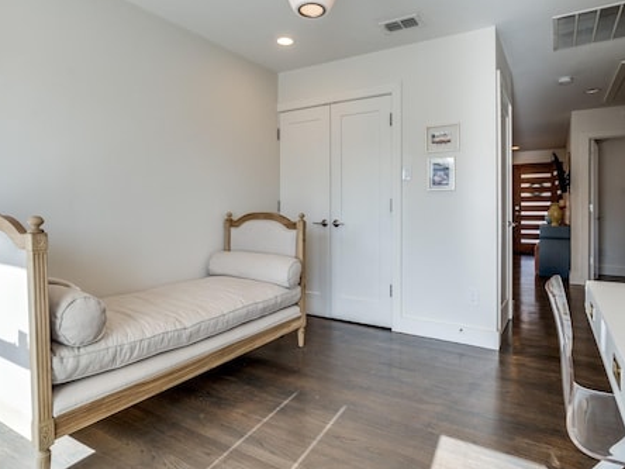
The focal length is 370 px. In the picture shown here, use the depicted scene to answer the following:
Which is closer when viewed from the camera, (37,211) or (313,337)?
(37,211)

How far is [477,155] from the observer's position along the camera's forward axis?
2.89 m

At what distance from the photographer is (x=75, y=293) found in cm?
159

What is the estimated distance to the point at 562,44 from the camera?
3.13 metres

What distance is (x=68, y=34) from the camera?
2.23m

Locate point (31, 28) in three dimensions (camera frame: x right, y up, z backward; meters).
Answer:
(-1.56, 1.15, -2.07)

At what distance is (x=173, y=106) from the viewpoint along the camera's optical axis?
9.33 ft

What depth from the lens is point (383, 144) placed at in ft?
11.0

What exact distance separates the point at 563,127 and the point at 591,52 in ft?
11.4

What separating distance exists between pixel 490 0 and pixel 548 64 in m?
1.60

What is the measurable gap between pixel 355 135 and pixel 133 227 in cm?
206

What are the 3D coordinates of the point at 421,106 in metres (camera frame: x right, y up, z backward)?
(0.93, 1.10, -3.11)

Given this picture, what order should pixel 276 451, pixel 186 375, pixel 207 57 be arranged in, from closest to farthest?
pixel 276 451 < pixel 186 375 < pixel 207 57

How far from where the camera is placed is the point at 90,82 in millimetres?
2347

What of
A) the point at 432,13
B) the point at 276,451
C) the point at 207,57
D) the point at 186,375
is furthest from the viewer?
the point at 207,57

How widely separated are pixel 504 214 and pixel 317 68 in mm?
2266

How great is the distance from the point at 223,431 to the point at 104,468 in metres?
0.49

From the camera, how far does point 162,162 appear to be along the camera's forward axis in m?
2.79

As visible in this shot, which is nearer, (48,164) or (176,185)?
(48,164)

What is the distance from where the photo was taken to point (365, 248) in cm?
353

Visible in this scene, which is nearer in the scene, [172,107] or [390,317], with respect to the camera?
[172,107]

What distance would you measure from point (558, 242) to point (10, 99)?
6.55 metres

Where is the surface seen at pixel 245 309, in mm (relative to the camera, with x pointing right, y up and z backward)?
(-409, -456, -2359)
